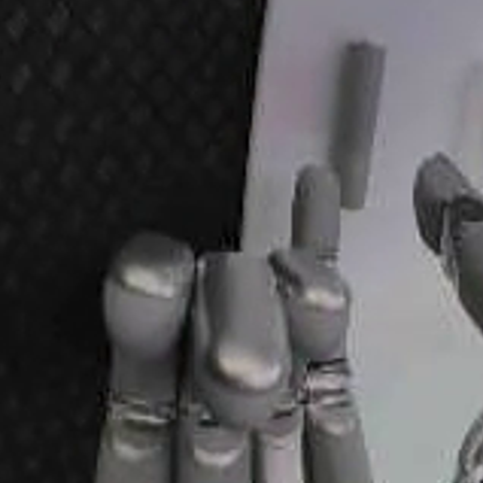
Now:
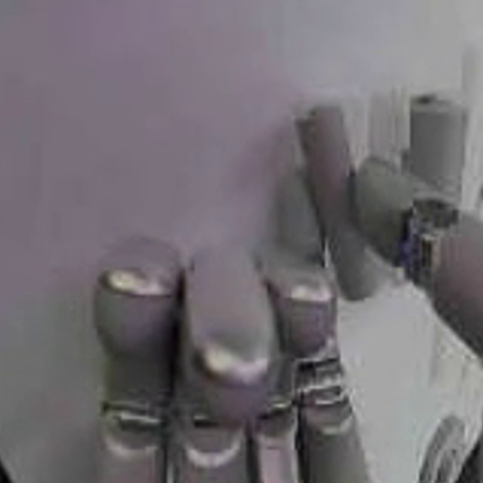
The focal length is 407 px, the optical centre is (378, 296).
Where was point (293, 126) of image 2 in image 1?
[469, 73]
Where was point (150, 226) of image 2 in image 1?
[385, 78]
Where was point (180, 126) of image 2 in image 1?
[416, 31]
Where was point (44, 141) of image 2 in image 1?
out of view
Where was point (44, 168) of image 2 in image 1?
[347, 2]
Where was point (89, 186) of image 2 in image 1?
[365, 31]
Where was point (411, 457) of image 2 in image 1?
[463, 416]
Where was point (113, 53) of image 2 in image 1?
out of view
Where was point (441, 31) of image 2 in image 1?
out of view
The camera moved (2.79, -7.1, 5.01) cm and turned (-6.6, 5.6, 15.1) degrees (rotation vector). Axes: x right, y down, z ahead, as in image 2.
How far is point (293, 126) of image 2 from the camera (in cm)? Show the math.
Match in image 1: (469, 73)
Lens distortion: too large to triangulate
Depth by eye ≈ 12.8 cm
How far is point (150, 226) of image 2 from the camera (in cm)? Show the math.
Match in image 1: (385, 78)
Lens distortion: too large to triangulate
Depth by eye ≈ 9.9 cm
